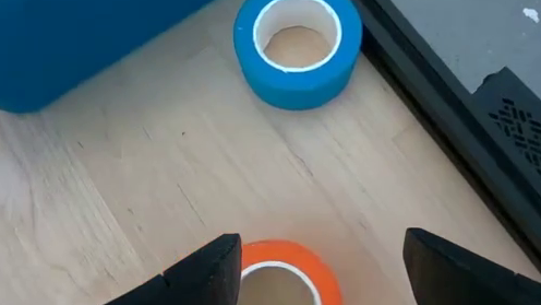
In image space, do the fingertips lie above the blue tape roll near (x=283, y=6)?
No.
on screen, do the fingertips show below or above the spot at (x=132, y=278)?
Above.
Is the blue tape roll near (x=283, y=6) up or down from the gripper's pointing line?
Up.
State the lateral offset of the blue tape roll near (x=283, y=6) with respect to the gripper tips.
Left by 1.3cm.
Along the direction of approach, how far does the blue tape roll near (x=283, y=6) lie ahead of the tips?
About 9.8cm.
